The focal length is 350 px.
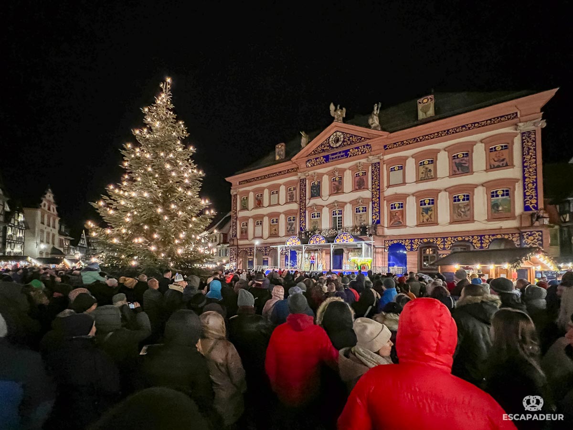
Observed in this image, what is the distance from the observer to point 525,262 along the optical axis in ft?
48.6

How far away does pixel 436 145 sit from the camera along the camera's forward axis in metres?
24.6

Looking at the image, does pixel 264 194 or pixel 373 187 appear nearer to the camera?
pixel 373 187

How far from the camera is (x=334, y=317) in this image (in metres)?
3.86

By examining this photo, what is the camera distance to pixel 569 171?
28219 millimetres

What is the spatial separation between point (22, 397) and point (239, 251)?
117ft

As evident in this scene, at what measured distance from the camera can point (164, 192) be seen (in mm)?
14555

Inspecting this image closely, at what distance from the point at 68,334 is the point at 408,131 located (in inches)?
1030

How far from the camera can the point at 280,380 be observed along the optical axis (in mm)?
3305

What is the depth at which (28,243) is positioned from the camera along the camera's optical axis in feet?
162

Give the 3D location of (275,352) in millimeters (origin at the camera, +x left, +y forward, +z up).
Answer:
(107, 3354, -1314)

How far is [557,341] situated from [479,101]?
1018 inches

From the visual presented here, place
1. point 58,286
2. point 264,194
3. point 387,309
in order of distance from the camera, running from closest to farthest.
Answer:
point 387,309, point 58,286, point 264,194

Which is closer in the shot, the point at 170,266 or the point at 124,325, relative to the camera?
the point at 124,325

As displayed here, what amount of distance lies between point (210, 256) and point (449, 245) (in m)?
16.4

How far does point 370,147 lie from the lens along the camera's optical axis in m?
27.8

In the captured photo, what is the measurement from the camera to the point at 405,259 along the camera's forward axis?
25484 millimetres

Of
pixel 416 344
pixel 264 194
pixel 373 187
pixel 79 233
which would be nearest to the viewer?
pixel 416 344

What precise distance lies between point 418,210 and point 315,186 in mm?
9617

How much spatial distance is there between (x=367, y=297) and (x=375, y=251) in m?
20.6

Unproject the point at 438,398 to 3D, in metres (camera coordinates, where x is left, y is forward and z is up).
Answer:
(-0.74, 1.71, -0.90)

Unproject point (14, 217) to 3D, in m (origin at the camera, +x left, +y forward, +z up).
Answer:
(34.64, 44.56, -0.33)
